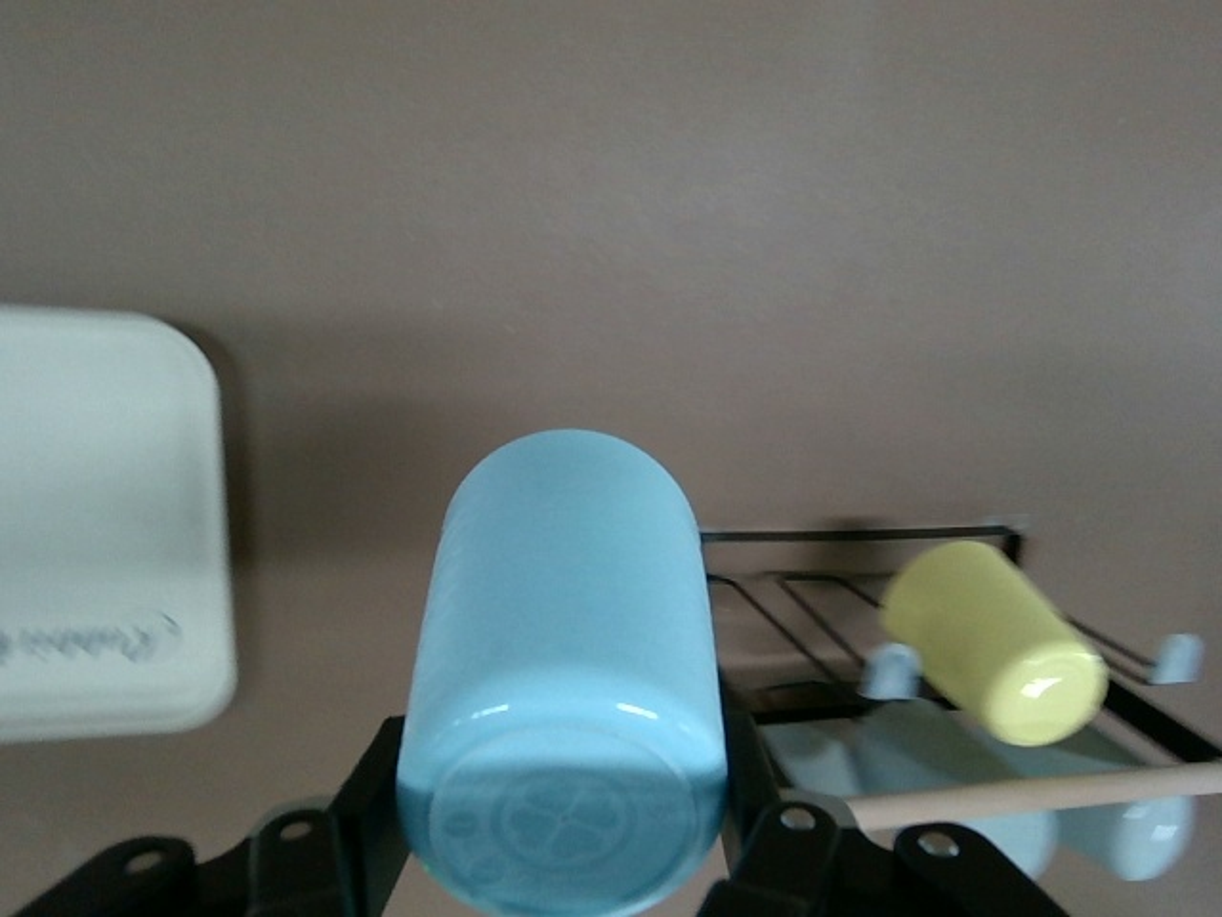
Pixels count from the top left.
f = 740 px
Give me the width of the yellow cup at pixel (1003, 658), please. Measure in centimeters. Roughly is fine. 7 cm
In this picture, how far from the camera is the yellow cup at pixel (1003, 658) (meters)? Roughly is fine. 0.33 m
